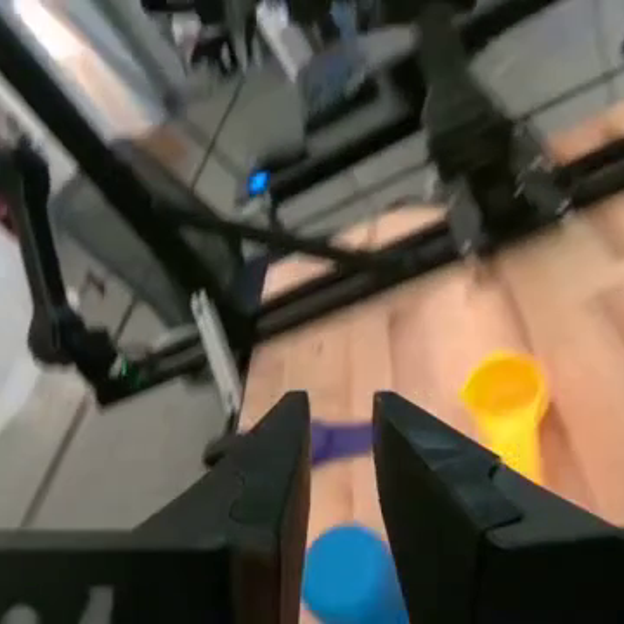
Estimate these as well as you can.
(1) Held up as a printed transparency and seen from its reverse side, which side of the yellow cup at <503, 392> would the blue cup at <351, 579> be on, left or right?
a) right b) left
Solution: a) right
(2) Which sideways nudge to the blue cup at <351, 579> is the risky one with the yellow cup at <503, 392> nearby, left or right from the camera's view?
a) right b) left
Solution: a) right
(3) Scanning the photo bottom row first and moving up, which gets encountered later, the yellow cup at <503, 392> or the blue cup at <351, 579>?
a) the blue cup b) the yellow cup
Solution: b) the yellow cup
